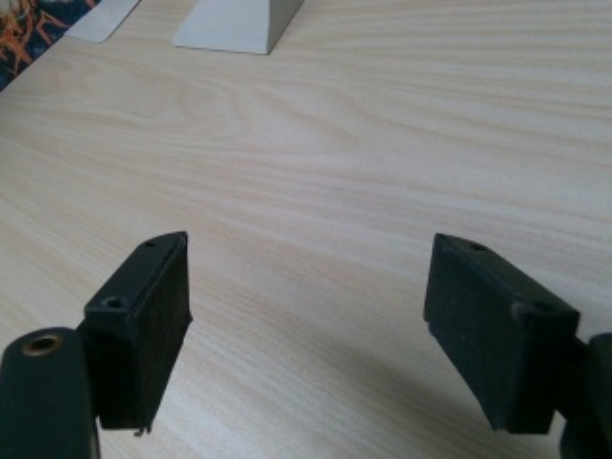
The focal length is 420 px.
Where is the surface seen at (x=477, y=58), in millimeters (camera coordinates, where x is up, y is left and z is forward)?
(70, -70, 177)

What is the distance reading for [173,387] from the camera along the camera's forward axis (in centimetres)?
15.6

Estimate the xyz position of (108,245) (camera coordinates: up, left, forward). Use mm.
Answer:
(-8, 100, 202)

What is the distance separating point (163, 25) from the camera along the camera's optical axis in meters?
0.28

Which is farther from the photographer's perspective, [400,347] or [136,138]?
[136,138]

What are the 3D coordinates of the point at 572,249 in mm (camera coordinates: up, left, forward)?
(-6, -81, 134)

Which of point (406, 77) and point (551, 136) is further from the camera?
point (406, 77)

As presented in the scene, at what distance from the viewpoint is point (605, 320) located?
12.3 cm

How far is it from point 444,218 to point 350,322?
1.93 inches

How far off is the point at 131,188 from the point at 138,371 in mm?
168

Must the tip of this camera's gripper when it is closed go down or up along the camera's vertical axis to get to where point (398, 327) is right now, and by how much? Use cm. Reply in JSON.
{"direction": "down", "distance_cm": 2.6}

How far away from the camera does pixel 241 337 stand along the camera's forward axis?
6.14 inches

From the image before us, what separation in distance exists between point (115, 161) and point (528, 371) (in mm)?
224

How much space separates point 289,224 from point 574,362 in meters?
0.12

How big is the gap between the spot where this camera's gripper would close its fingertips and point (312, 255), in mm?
49

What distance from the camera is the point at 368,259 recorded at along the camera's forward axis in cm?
15.4

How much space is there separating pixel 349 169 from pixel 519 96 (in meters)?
0.07

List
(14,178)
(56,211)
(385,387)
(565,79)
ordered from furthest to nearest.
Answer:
(14,178) → (56,211) → (565,79) → (385,387)

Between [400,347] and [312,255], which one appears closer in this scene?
[400,347]

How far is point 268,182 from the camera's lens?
0.18 meters

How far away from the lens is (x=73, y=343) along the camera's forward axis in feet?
0.21

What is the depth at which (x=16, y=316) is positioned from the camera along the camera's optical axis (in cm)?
20.1

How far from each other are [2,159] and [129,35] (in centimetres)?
12.7

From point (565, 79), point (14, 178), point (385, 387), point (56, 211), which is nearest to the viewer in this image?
point (385, 387)

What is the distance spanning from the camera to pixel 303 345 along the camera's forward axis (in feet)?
0.48

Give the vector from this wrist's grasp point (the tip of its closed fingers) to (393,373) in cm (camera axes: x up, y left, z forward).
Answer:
(-3.9, -2.9, 2.1)

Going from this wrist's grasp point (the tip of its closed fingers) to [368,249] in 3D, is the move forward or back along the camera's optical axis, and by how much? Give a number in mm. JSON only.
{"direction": "forward", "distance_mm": 43}
